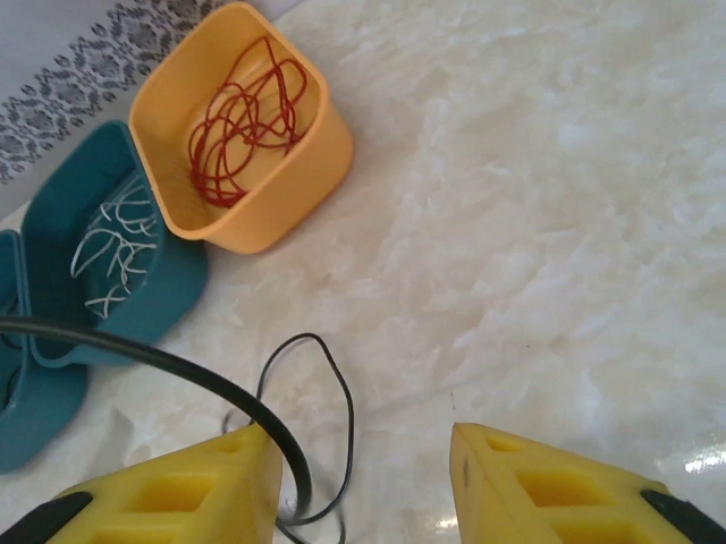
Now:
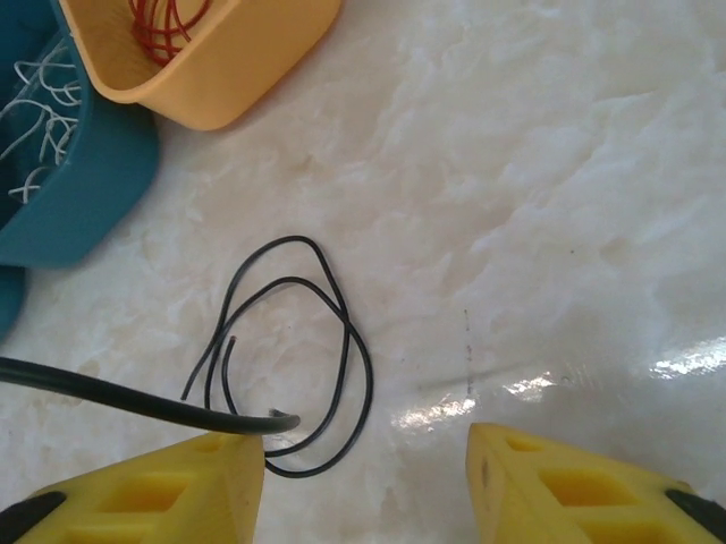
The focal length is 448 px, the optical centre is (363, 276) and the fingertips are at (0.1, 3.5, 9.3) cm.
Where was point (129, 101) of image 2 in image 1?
[196, 238]
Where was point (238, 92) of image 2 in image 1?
[276, 225]
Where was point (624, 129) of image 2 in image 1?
[558, 255]
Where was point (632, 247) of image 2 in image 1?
[570, 341]
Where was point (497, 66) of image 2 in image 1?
[467, 208]
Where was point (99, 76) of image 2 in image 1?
[172, 220]
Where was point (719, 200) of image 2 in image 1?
[627, 306]
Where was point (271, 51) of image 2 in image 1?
[301, 198]
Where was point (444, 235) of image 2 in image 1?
[433, 334]
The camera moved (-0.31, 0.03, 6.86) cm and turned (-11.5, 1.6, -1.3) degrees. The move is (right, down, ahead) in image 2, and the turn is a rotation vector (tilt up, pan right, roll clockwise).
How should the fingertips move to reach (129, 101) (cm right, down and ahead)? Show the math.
Same point in image 1: (196, 238)
Lens distortion: small
With the camera's turn undone = (196, 238) rotated by (11.5, -1.6, 1.3) degrees = (177, 139)
Disparity in x = 177 - 129 = 48 px
Pixels from centre = 177 - 363 = -186 px
Depth = (focal length * move right - pixels from centre * move ahead) / disparity = (448 * (-0.31) - (-186) * 6.86) / 48 = (-138.88 - (-1275.96)) / 48 = 1137.08 / 48 = 23.7 cm
Right of the camera: about -12.5 cm
Down from the camera: about -9.5 cm
Offset = (right, down, depth) - fingertips = (-12.5, -9.5, 23.7) - (0.1, 3.5, 9.3) = (-12.6, -13.0, 14.4) cm
Is that point where the fingertips would close? no
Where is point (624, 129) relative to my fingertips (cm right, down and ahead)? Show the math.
Same point in image 1: (558, 255)
Lens distortion: small
With the camera's turn undone = (558, 255) rotated by (11.5, -1.6, 1.3) degrees = (550, 168)
Disparity in x = 550 - 624 = -74 px
Pixels from centre = 550 - 363 = 187 px
Depth = (focal length * move right - pixels from centre * move ahead) / disparity = (448 * (-0.31) - 187 * 6.86) / (-74) = (-138.88 - 1282.82) / (-74) = -1421.7 / (-74) = 19.2 cm
Right of the camera: about 11.3 cm
Down from the camera: about -6.4 cm
Offset = (right, down, depth) - fingertips = (11.3, -6.4, 19.2) - (0.1, 3.5, 9.3) = (11.2, -9.9, 9.9) cm
Is that point where the fingertips would close? no
